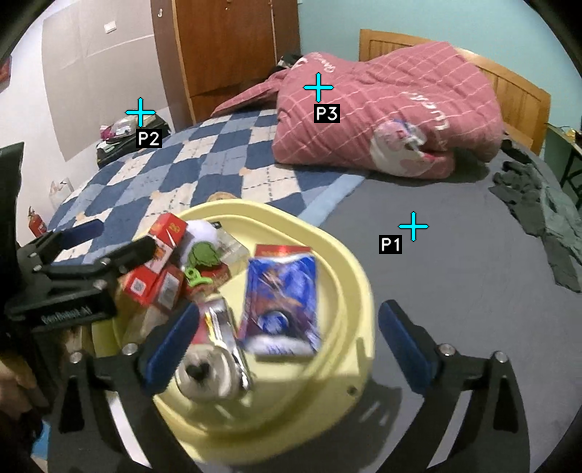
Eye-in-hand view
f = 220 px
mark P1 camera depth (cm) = 28.6
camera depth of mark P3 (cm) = 32.9
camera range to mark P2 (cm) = 102.2
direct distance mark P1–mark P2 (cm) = 156.3
